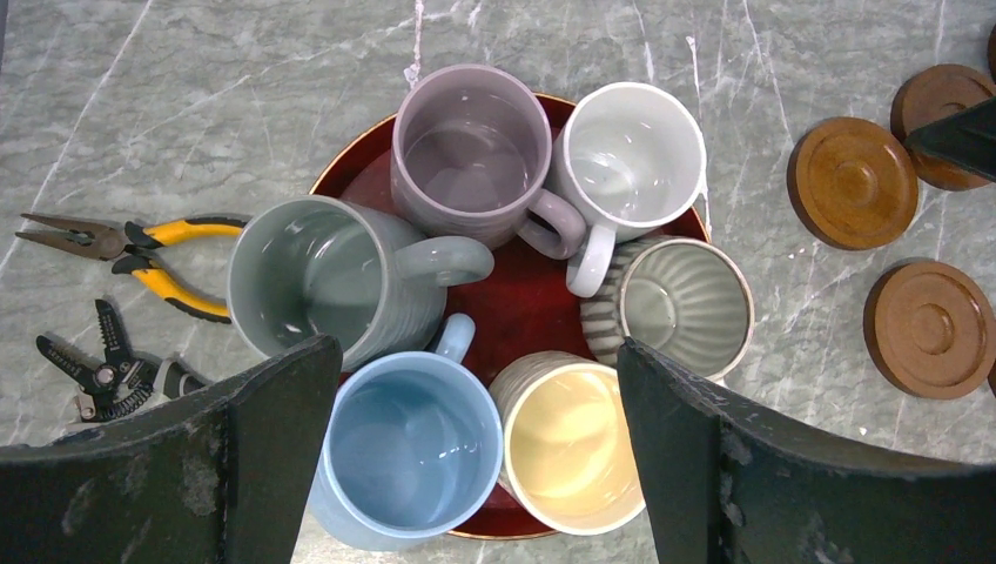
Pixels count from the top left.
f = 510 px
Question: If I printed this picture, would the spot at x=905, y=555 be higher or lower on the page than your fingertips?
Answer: Lower.

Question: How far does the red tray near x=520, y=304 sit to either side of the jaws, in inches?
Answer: Right 0.9 inches.

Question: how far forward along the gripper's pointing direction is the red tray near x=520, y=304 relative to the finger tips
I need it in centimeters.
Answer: 13.9 centimeters.

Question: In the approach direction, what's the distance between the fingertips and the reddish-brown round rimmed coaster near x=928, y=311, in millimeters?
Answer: 160 millimeters.

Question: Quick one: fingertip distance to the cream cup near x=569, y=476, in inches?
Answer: 7.7 inches.

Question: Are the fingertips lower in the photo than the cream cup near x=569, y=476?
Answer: No.

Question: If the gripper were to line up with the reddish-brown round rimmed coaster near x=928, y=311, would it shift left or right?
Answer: Right.

